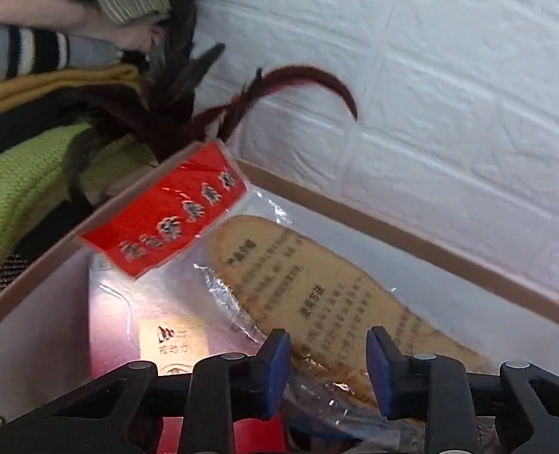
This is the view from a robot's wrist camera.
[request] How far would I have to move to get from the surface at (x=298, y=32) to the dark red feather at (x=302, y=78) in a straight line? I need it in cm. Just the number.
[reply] 4.2
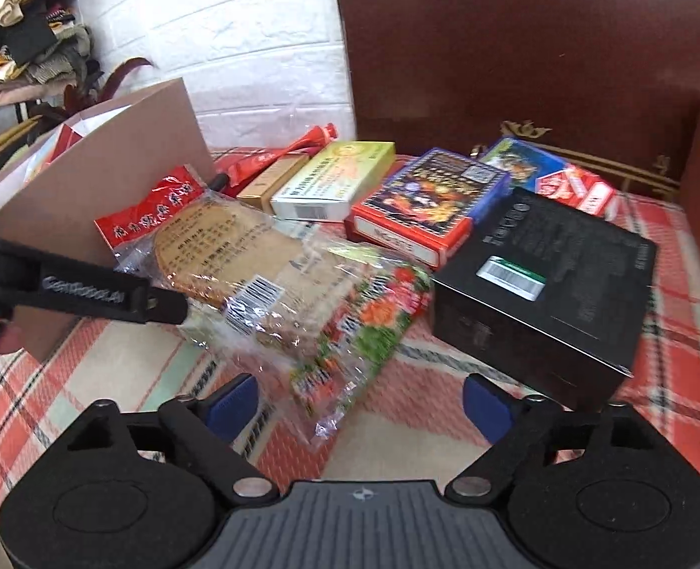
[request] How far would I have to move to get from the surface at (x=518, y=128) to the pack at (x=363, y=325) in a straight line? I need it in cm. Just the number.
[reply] 26.4
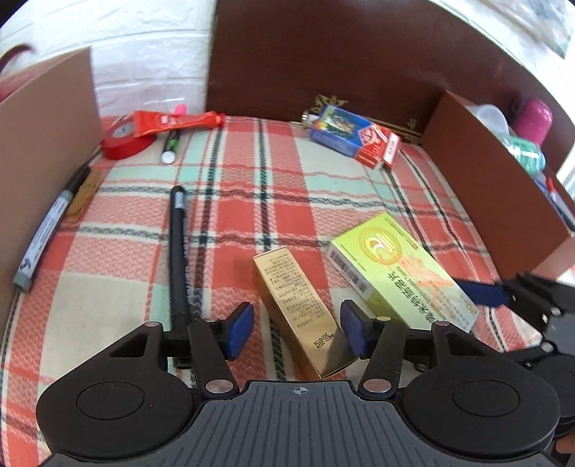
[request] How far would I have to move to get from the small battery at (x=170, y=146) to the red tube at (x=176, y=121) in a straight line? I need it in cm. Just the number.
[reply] 4.5
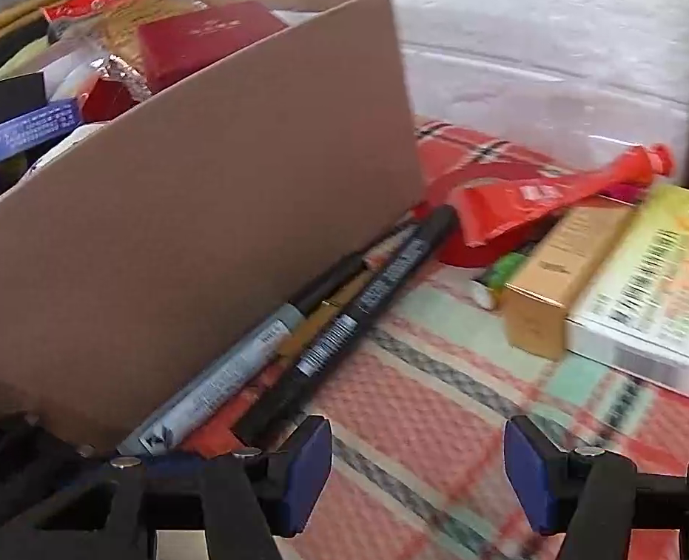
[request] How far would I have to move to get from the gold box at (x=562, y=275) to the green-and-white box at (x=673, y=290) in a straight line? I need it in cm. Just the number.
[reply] 4.7
